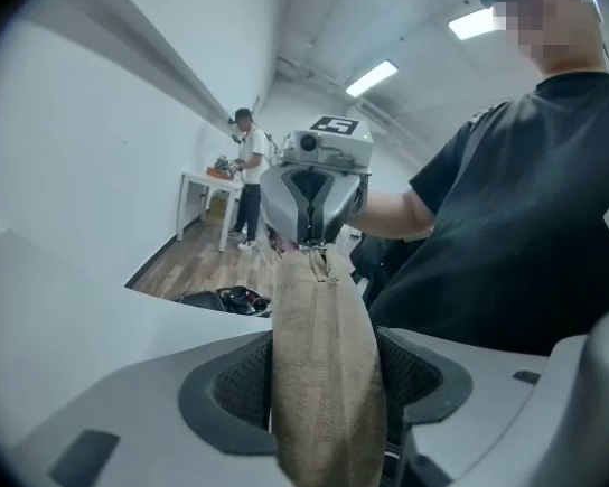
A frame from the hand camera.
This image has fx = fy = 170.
Which is the closer of the two, the spot at 224,243 or the spot at 371,271?
1. the spot at 224,243
2. the spot at 371,271
Answer: 2
Which is the closer of the two, the spot at 369,361 or the spot at 198,178?
1. the spot at 369,361
2. the spot at 198,178
Answer: 1
What's the depth of the spot at 204,119 in this frame?
1. 0.9 feet
2. 4.9 feet
3. 2.8 feet
4. 1.6 feet
Answer: 2
Could you estimate how far the spot at 216,259 is from the camera?
1. 3.3 feet
2. 1.9 feet
3. 6.0 feet
Answer: 3
distance from camera to the spot at 237,115?
1. 5.5 feet
2. 24.0 feet
3. 2.7 feet
4. 11.5 feet
Answer: 1
How far do you reckon the spot at 369,361 is from the spot at 371,271?
1. 2.7 feet
2. 18.4 feet
3. 5.1 feet
4. 9.7 feet
Answer: 1
